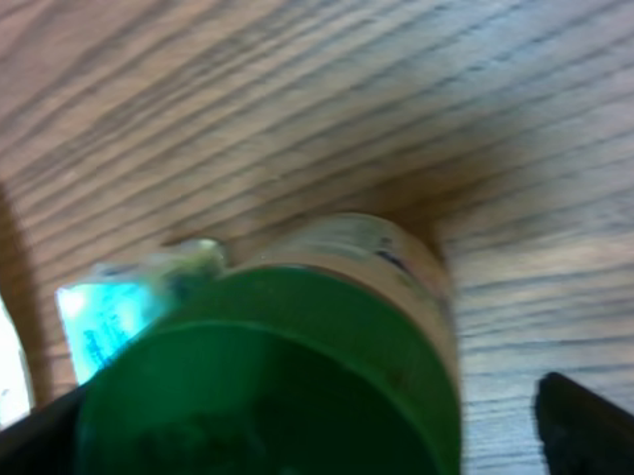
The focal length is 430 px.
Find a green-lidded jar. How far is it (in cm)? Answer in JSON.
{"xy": [289, 380], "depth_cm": 6.0}
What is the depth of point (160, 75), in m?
0.142
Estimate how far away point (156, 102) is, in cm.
14.5
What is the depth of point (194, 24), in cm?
13.6
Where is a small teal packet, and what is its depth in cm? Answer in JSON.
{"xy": [110, 304], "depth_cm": 10.6}
